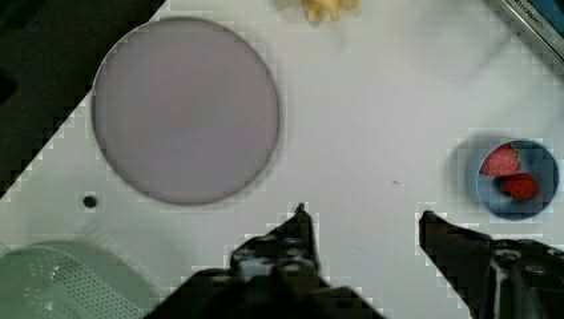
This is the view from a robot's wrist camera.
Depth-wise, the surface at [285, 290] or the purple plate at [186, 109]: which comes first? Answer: The surface at [285, 290].
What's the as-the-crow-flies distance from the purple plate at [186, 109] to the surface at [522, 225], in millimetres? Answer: 462 millimetres.
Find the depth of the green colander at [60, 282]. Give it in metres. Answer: 0.514 metres.
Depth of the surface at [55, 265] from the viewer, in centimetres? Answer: 51.2 centimetres.
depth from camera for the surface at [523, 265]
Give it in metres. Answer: 0.119 metres.
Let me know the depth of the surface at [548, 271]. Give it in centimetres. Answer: 11.4 centimetres.
